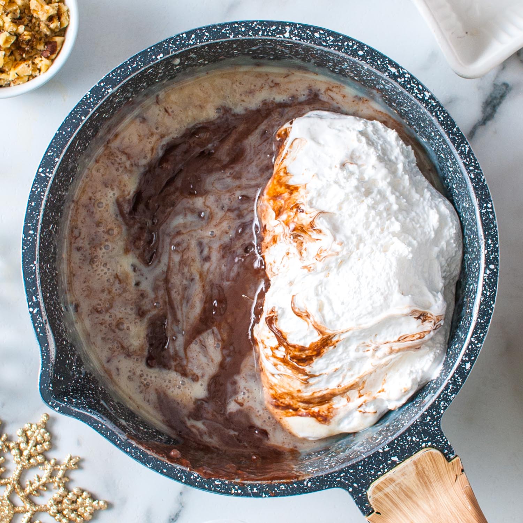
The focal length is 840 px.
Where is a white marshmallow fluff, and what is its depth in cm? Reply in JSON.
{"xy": [352, 275], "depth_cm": 32.0}
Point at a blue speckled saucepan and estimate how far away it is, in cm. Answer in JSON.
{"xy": [352, 69], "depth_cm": 33.2}
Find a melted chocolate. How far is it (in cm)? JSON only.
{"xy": [191, 264], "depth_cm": 35.9}
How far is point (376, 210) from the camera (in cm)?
31.8
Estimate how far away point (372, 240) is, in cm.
31.9
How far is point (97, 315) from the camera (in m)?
0.36
